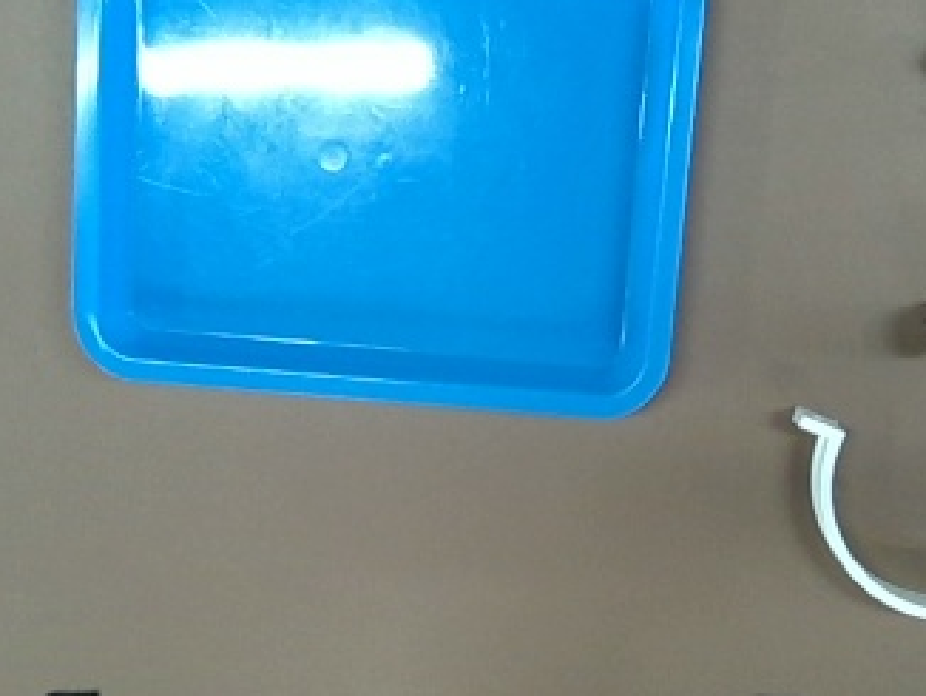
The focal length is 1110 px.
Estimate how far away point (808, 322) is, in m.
0.628
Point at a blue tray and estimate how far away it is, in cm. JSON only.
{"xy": [384, 134], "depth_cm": 61.8}
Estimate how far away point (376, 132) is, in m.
0.618
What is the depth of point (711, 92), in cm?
60.9
